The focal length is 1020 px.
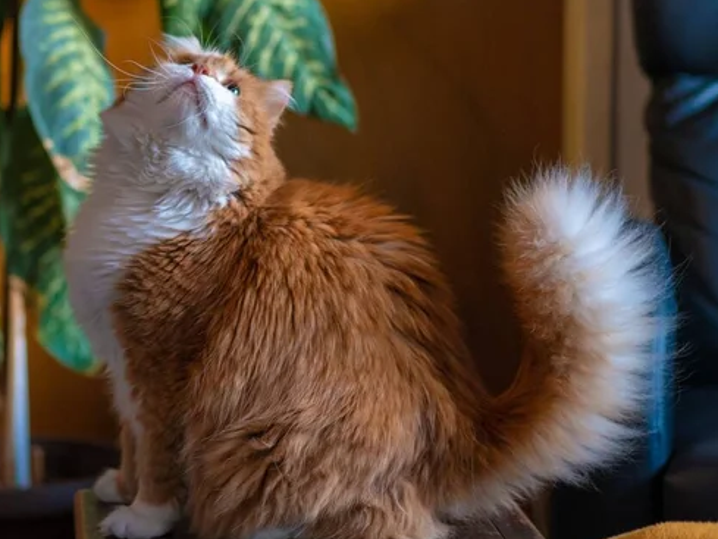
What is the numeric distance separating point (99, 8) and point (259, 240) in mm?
881

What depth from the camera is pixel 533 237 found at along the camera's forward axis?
3.23 feet

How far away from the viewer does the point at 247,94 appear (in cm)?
107

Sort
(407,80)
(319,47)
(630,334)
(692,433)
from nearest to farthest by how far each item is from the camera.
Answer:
1. (630,334)
2. (692,433)
3. (319,47)
4. (407,80)

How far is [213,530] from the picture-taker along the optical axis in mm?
1031

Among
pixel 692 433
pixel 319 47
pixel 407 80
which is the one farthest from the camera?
pixel 407 80

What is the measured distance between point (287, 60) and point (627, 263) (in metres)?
0.63

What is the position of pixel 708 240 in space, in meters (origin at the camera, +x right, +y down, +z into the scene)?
(0.49, -0.04, 1.45)

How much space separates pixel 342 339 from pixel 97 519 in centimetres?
36

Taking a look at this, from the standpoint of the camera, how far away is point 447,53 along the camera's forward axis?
1.80m

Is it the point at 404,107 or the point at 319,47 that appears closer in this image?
the point at 319,47

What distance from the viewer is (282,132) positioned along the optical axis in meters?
1.81

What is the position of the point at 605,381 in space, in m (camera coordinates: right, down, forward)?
(0.24, 0.11, 1.00)

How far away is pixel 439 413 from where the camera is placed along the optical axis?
41.0 inches

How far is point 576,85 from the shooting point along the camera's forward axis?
5.69ft

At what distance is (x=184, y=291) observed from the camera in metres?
1.04

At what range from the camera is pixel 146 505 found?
3.46 ft

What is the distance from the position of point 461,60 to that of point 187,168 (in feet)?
2.93

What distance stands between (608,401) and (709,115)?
2.15 ft

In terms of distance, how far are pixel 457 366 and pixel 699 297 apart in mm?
519

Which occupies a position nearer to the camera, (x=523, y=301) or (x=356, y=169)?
(x=523, y=301)

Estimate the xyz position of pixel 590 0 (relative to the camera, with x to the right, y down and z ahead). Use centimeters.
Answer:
(39, -45, 174)

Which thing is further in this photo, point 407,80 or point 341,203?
point 407,80
